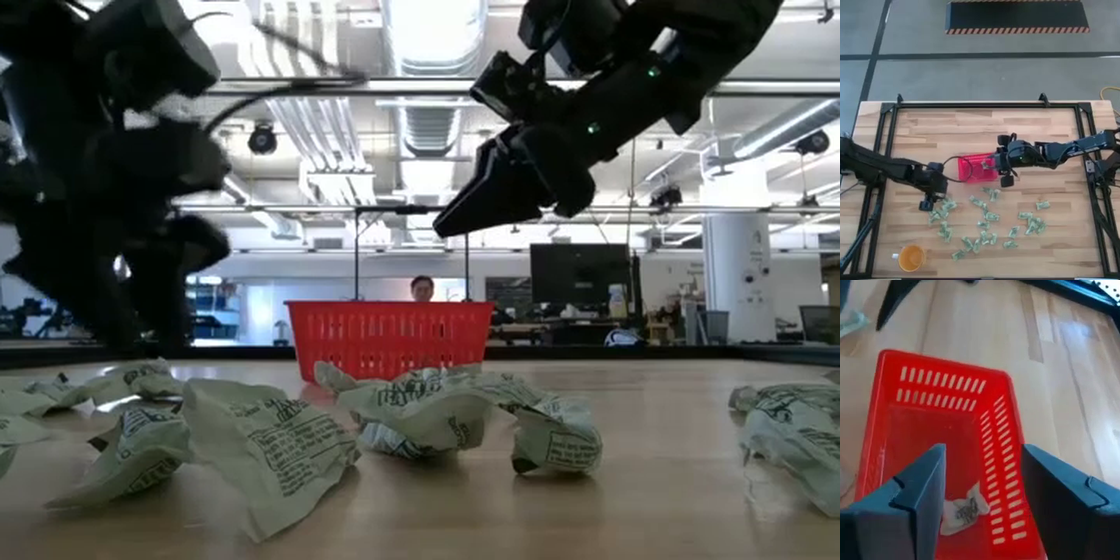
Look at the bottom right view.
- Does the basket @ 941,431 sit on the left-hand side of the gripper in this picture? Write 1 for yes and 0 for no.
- 1
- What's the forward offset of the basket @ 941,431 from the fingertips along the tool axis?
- Still 124mm.
